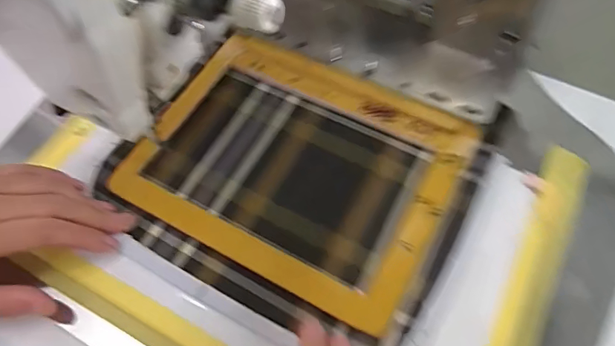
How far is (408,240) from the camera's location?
303 millimetres

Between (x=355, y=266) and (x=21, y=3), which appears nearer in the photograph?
(x=21, y=3)

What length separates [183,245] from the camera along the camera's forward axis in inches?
12.22

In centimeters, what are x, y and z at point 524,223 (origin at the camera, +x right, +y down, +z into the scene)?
(14.4, 3.3, 31.2)

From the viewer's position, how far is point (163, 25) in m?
0.222

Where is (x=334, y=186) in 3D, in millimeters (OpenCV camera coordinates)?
(19, 10, 331)

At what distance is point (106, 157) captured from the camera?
343mm

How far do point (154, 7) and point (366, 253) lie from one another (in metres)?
0.190

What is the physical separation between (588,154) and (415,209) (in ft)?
0.461

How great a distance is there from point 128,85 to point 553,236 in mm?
273

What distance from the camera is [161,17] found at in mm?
216

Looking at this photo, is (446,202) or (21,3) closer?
(21,3)

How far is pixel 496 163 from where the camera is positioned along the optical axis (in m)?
0.333

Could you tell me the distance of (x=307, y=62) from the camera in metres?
0.372

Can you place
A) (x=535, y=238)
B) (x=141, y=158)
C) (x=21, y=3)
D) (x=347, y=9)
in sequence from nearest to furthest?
(x=21, y=3)
(x=535, y=238)
(x=141, y=158)
(x=347, y=9)

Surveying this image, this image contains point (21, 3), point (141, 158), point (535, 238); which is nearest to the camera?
point (21, 3)

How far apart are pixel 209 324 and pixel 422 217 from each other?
0.154 metres

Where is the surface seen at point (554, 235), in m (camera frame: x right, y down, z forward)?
(0.161, 0.041, 0.306)

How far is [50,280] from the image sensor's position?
0.302 metres

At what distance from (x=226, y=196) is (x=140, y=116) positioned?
0.095 metres

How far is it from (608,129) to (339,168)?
206 millimetres

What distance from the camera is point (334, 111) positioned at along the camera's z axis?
361 mm

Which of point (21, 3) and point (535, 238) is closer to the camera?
point (21, 3)
